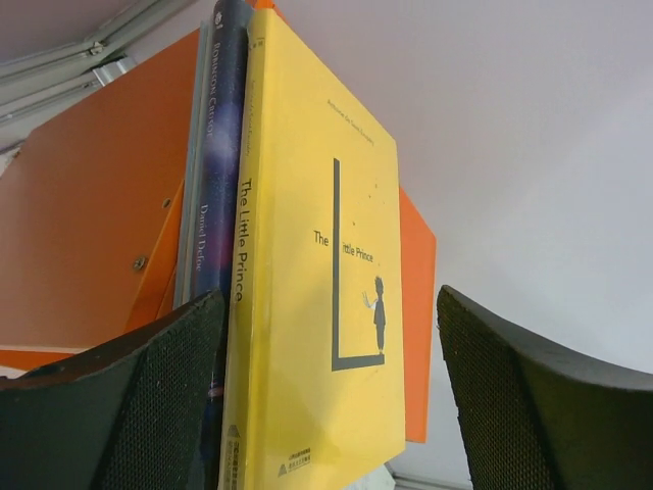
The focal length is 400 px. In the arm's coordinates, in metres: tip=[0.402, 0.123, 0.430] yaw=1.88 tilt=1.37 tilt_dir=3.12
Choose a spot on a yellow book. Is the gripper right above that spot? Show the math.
Yellow book: at (313, 397)
Going straight down, the gripper lands at: (278, 301)
Offset right in the image ≈ 0.028 m
Offset up in the image ≈ -0.038 m
Image right, in the arm's axes = (cos(yaw), sin(yaw)) = (cos(1.88), sin(1.88)) = (-0.304, 0.953)
Image up, in the arm's axes = (-sin(yaw), cos(yaw)) = (-0.953, -0.304)
Move = offset right × image right + offset up × image up = 0.028 × (-0.304, 0.953) + (-0.038) × (-0.953, -0.304) = (0.028, 0.038) m
Goal = tip + move = (0.402, 0.123) + (0.028, 0.038) = (0.430, 0.161) m
Distance to move = √(0.028² + 0.038²) = 0.047 m
Lined up (within 0.02 m)? 0.047 ≥ 0.02, so no
